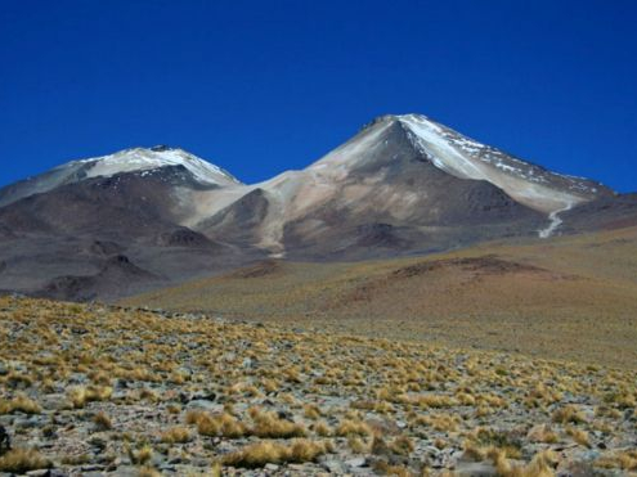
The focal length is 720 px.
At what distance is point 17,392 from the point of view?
11257mm

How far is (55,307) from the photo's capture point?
82.9 ft

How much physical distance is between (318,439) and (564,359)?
22.2 m

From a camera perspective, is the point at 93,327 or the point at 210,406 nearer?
the point at 210,406

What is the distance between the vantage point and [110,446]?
8667 mm

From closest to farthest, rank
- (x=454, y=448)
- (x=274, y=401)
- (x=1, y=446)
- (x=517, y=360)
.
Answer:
(x=1, y=446) < (x=454, y=448) < (x=274, y=401) < (x=517, y=360)

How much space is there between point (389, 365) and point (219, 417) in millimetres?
10378

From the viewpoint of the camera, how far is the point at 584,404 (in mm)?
16041

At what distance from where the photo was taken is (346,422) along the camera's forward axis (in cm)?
1109

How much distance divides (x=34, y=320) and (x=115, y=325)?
2371mm

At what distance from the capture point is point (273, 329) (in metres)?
27.8

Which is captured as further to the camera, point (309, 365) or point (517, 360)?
point (517, 360)

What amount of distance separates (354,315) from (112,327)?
33.1 meters

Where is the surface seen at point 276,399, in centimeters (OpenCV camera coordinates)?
(-79, 300, 1346)

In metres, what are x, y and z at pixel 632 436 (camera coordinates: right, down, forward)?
(5.29, 3.34, 12.19)

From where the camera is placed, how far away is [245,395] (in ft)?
44.2

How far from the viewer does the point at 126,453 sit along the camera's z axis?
8.38 metres

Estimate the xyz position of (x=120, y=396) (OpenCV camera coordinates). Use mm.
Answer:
(-3267, 2610, 11900)

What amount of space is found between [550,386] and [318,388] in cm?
724

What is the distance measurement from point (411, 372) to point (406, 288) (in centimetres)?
4415

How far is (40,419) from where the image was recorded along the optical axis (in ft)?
31.8

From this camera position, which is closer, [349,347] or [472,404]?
[472,404]

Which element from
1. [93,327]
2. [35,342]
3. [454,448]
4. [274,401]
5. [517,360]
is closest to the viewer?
[454,448]
